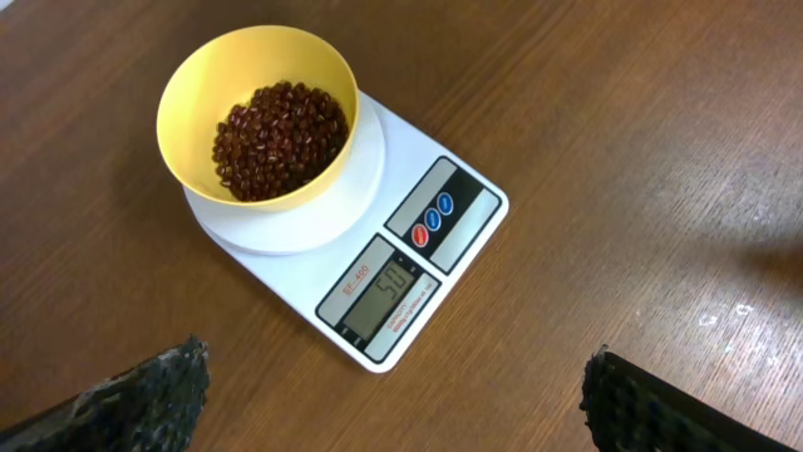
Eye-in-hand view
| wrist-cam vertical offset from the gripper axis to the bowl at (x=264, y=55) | up by 2 inches |
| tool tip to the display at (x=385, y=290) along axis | 6 inches |
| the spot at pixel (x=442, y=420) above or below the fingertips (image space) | below |
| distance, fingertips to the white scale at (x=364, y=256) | 7 inches |
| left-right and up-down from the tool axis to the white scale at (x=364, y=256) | left by 1 inch, down by 3 inches |
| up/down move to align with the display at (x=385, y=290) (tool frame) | down by 3 inches |
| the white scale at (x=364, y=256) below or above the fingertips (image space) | above |
